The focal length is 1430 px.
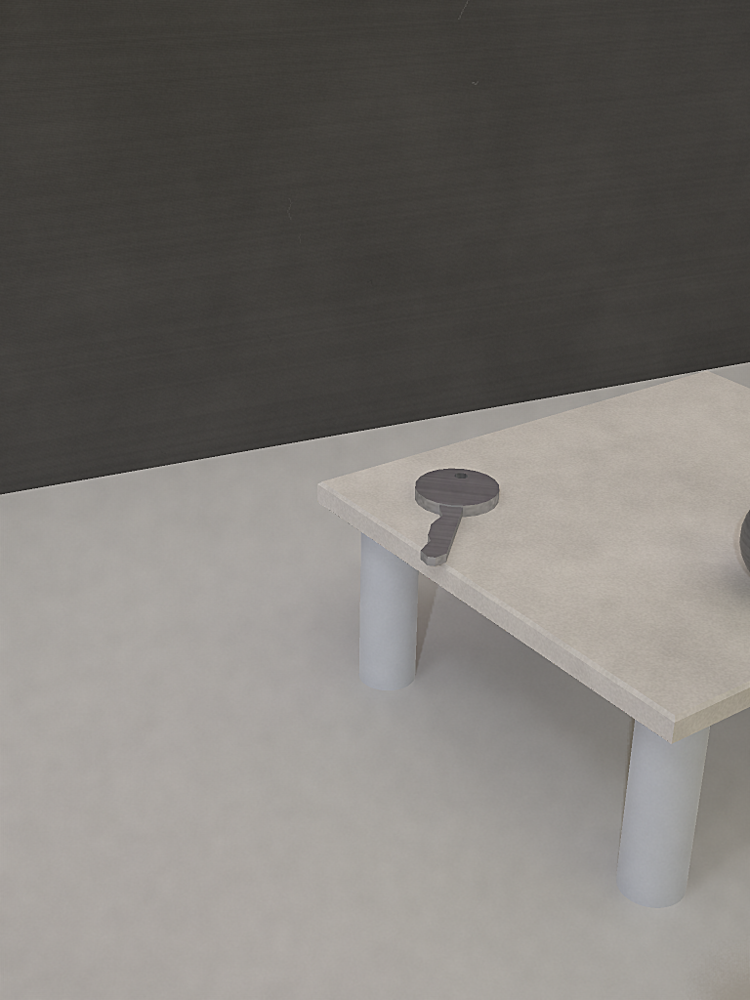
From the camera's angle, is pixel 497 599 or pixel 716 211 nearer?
pixel 497 599

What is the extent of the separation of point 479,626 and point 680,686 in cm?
15.7

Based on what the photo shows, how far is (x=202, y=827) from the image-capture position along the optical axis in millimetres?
395

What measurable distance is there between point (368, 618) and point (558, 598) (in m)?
0.088

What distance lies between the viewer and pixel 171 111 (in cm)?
54.1

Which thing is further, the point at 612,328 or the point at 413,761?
the point at 612,328

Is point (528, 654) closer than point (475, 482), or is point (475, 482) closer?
point (475, 482)

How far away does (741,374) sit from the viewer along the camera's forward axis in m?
0.707

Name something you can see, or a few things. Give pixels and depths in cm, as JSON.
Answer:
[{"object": "key", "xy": [452, 505], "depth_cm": 41.4}]

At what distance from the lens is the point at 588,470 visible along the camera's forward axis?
1.463 ft

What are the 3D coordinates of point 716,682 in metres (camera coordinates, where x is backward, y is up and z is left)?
(-0.341, -0.043, -0.081)

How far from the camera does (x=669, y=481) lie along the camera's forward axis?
1.441 ft

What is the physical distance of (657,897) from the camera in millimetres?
368

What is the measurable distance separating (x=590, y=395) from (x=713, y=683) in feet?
1.152

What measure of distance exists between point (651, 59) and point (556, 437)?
0.239 meters

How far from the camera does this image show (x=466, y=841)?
0.392 meters

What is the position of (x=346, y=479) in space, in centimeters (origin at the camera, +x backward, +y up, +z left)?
(-43.7, 0.6, 0.9)

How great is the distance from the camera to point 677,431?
0.474m
